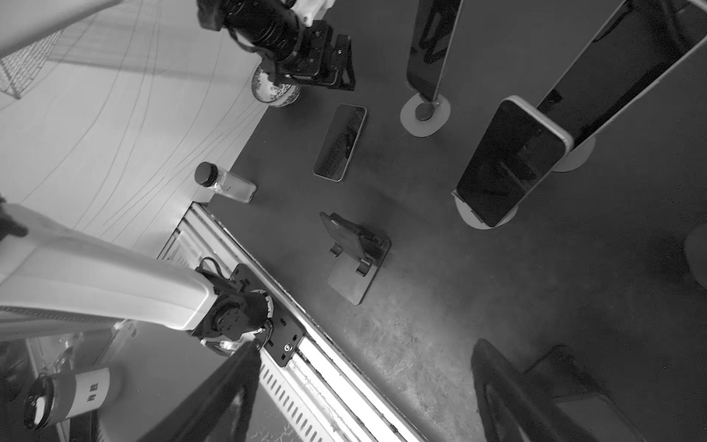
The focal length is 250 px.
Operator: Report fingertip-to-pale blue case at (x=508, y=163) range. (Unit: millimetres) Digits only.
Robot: 238
